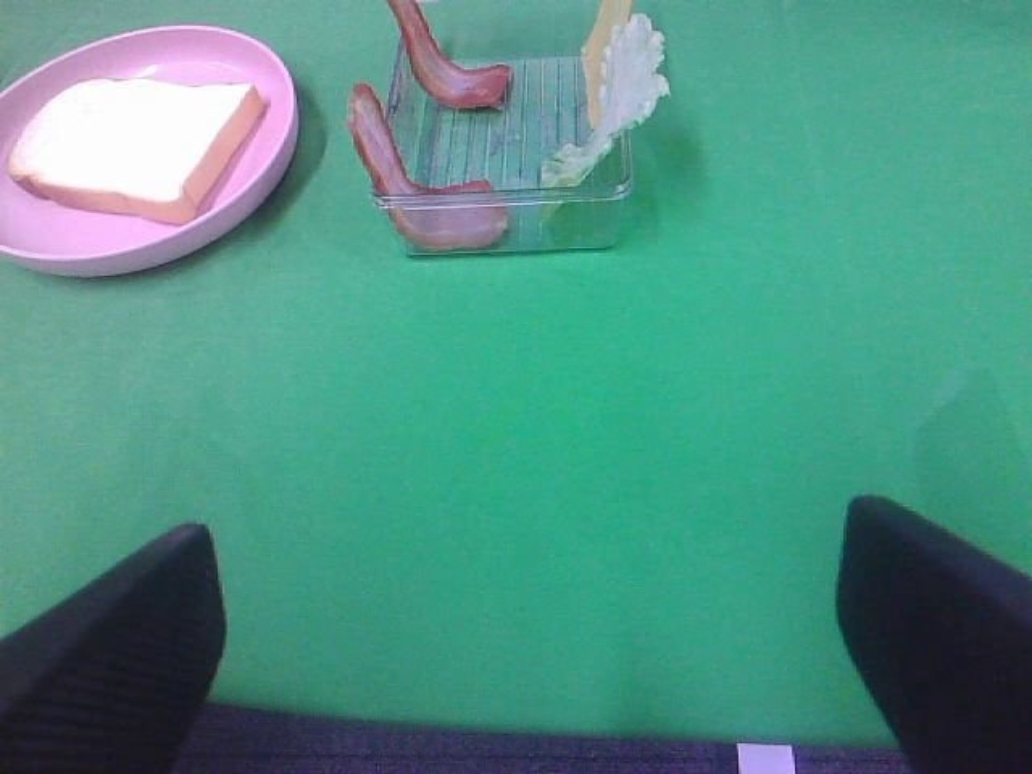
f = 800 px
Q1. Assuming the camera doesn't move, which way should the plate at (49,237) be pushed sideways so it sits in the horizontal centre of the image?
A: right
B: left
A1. A

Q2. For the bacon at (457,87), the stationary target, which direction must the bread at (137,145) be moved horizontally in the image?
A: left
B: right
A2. B

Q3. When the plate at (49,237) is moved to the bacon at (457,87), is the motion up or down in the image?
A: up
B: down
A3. A

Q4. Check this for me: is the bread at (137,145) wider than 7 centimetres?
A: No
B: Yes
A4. B

